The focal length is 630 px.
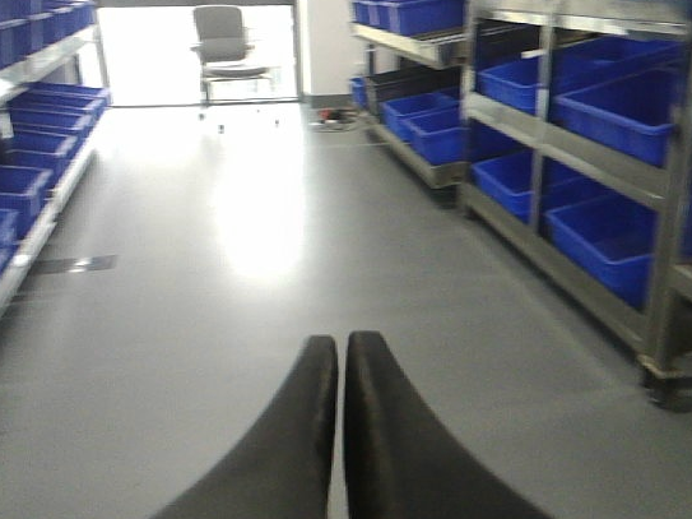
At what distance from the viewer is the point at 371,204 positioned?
2986mm

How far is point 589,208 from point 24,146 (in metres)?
2.40

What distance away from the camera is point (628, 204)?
2114mm

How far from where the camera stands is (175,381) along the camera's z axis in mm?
1739

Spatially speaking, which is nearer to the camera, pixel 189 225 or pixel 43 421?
pixel 43 421

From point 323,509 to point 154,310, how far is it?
2151 millimetres

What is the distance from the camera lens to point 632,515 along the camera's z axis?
1.31 meters

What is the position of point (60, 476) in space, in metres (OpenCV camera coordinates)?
(-0.632, 0.478, 1.440)

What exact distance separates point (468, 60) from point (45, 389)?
6.549 feet

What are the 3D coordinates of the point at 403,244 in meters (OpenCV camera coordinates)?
(0.234, -0.063, 2.560)

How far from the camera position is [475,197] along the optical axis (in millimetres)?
2715

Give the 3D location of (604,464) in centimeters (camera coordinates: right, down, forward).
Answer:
(57.3, 45.2, 144.0)

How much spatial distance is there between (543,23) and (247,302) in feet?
4.36

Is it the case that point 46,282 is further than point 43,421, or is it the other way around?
point 46,282

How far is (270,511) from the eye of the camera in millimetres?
66

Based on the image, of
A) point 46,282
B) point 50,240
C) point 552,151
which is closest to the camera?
point 552,151

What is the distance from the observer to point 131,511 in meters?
1.34

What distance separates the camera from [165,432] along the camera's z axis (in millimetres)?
1552

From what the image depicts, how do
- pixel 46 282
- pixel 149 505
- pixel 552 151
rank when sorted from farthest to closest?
pixel 46 282
pixel 552 151
pixel 149 505

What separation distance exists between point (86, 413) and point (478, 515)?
5.718ft

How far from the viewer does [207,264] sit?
243.7 centimetres

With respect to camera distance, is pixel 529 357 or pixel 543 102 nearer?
pixel 529 357

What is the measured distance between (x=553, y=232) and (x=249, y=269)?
110.4cm
